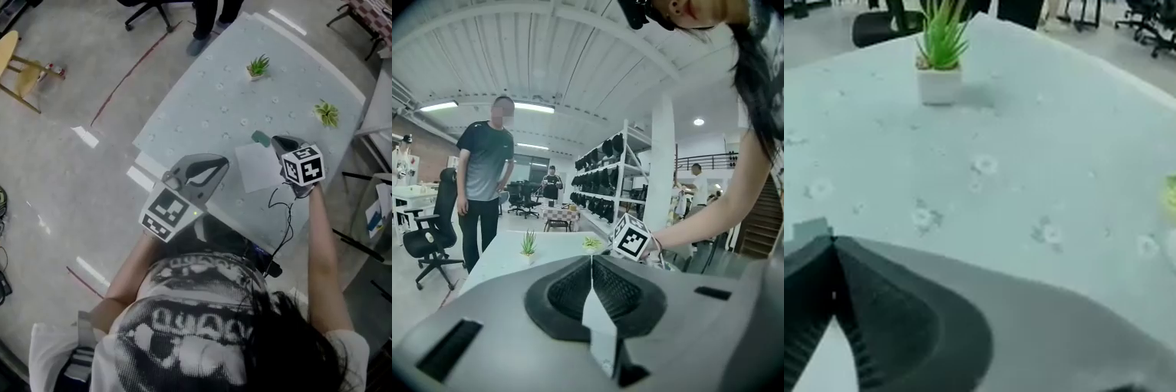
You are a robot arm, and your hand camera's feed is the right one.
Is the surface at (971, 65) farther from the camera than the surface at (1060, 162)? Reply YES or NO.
YES

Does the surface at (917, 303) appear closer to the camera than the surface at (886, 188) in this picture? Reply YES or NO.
YES

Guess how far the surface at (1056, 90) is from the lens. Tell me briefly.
37.5 cm from the camera.

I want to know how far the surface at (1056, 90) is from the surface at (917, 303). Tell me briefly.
About 36.4 cm, straight-line.

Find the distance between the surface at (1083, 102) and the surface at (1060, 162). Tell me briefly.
Somewhere around 12.6 cm.

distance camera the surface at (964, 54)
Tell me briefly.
The camera is 40.4 cm from the surface at (964, 54).

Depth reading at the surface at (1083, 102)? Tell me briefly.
I'd say 36.5 cm.

